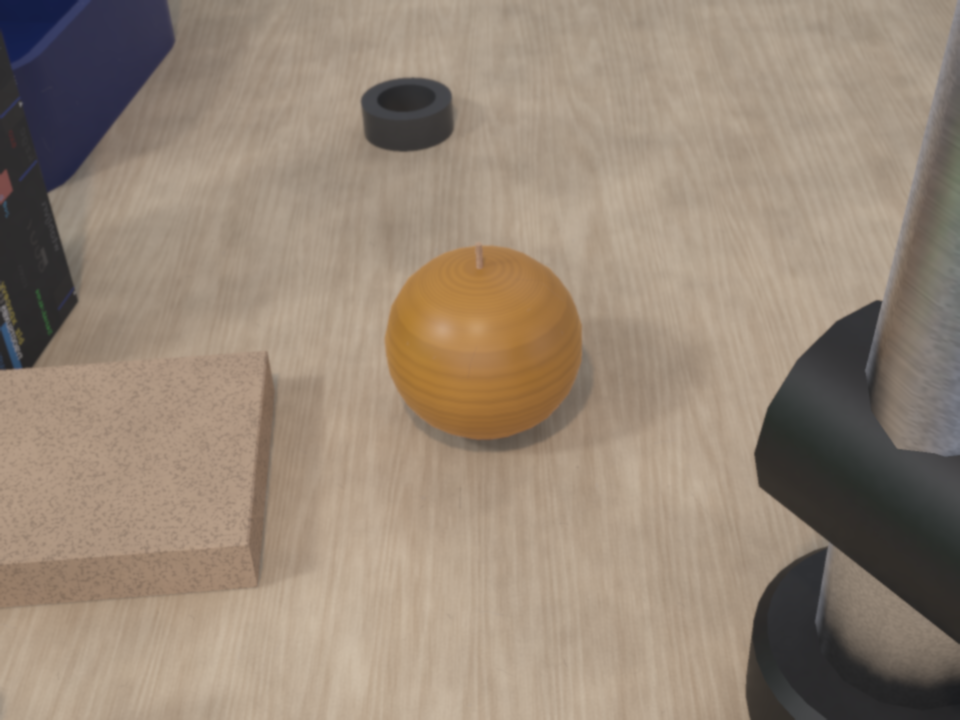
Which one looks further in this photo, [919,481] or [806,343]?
[806,343]

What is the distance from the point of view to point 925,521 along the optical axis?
31.8cm

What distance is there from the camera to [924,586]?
0.32 metres

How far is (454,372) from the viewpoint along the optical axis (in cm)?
47.9

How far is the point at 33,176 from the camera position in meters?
0.56

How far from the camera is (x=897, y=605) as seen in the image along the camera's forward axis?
1.151 feet

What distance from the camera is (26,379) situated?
20.80 inches

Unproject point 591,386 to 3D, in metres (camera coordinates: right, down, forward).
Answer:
(0.046, 0.011, 0.545)

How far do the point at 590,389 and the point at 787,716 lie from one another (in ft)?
0.63

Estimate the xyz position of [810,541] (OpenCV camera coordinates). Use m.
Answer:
(0.118, 0.065, 0.472)

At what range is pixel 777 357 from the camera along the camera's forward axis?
55.5 centimetres

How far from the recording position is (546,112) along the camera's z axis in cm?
73.4

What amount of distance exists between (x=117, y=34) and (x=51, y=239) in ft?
0.69

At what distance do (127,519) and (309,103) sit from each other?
1.167 feet

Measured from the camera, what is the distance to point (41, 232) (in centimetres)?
57.0

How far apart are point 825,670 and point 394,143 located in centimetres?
40.7

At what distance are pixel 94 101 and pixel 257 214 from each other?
0.13 metres

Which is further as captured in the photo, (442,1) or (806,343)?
(442,1)

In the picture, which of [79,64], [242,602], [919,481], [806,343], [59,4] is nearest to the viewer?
[919,481]

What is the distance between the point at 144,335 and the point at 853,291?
0.32 metres

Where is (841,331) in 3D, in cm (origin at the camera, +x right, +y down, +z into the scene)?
(9.6, -0.8, 34.9)

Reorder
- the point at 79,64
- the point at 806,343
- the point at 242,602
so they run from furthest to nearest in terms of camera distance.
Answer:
the point at 79,64
the point at 806,343
the point at 242,602

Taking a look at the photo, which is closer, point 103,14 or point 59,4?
point 103,14
